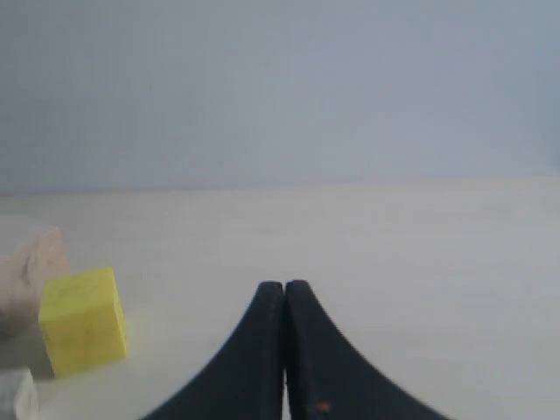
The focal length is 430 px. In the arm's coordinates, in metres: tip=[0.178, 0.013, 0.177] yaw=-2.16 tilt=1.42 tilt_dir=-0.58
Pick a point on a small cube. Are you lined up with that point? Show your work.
Small cube: pixel (18, 394)
Going straight down, the gripper lands: below the picture
Offset right in the picture ≈ -0.197 m
Offset up in the picture ≈ 0.120 m
Picture right, in the arm's axes = (cos(yaw), sin(yaw)) = (cos(-2.16), sin(-2.16)) = (-0.556, -0.831)
Picture up, in the arm's axes = (-sin(yaw), cos(yaw)) = (0.831, -0.556)
Move = offset right × picture right + offset up × picture up = -0.197 × (-0.556, -0.831) + 0.120 × (0.831, -0.556) = (0.209, 0.097) m
Goal = tip + move = (0.178, 0.013) + (0.209, 0.097) = (0.387, 0.110) m
Distance to move = √(0.209² + 0.097²) = 0.230 m
Lined up (within 0.02 m)? 0.230 ≥ 0.02, so no
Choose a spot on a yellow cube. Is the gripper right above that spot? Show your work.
Yellow cube: pixel (80, 314)
Going straight down, the gripper lands: below the picture
Offset right in the picture ≈ -0.171 m
Offset up in the picture ≈ 0.182 m
Picture right, in the arm's axes = (cos(yaw), sin(yaw)) = (cos(-2.16), sin(-2.16)) = (-0.556, -0.831)
Picture up, in the arm's axes = (-sin(yaw), cos(yaw)) = (0.831, -0.556)
Move = offset right × picture right + offset up × picture up = -0.171 × (-0.556, -0.831) + 0.182 × (0.831, -0.556) = (0.246, 0.041) m
Goal = tip + move = (0.178, 0.013) + (0.246, 0.041) = (0.424, 0.054) m
Distance to move = √(0.246² + 0.041²) = 0.249 m
Lined up (within 0.02 m)? 0.249 ≥ 0.02, so no
